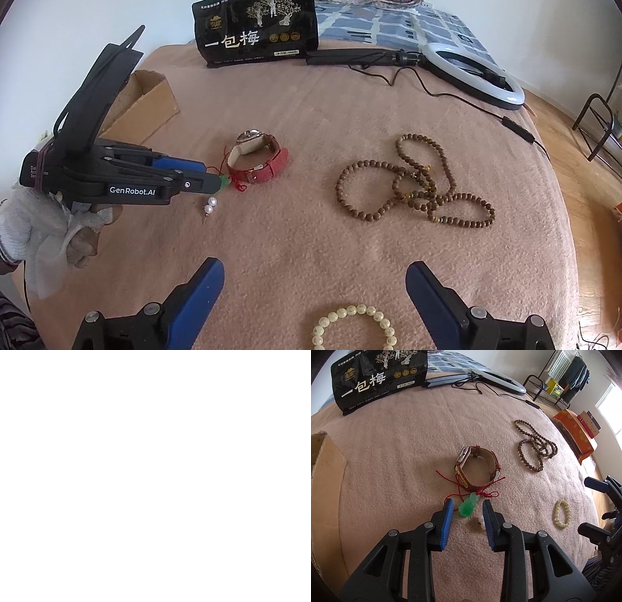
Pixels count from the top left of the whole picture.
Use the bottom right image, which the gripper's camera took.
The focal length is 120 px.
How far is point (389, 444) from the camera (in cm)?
14.1
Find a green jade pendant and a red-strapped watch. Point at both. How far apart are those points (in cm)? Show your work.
Green jade pendant: pixel (468, 506), depth ≈ 12.8 cm
Red-strapped watch: pixel (476, 468), depth ≈ 16.0 cm
Gap across the image ≈ 4.5 cm
Depth gap = 16.0 - 12.8 = 3.2 cm
Distance = √(gap across the image² + depth gap²) = √(4.5² + 3.2²) = 5.5 cm
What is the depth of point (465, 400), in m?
0.238
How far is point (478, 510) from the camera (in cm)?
13.3
